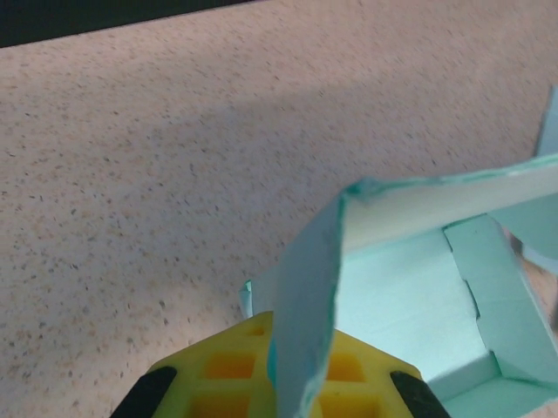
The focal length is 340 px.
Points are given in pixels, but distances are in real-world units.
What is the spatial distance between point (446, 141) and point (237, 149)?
18.7cm

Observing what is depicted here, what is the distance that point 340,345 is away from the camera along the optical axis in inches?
2.84

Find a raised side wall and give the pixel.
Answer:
[305,287]

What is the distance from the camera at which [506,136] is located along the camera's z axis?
316 mm

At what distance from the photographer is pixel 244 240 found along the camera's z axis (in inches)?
9.34

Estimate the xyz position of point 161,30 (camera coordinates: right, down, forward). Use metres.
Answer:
(-0.114, -0.174, 0.327)

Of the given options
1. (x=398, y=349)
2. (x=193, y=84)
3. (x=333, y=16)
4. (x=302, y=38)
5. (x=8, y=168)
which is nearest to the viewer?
(x=398, y=349)

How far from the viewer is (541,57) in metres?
0.381

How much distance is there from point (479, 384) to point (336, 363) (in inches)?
8.17

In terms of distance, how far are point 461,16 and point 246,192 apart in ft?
1.170

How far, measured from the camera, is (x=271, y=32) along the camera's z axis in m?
0.344

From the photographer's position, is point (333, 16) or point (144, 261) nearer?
point (144, 261)

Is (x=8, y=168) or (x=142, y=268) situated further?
(x=8, y=168)

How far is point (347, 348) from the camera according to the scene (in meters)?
0.071

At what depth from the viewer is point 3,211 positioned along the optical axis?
8.91 inches

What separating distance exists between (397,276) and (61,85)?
306mm

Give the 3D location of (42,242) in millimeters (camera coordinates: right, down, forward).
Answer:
(-155, 22, 220)

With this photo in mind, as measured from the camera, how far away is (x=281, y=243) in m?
0.240
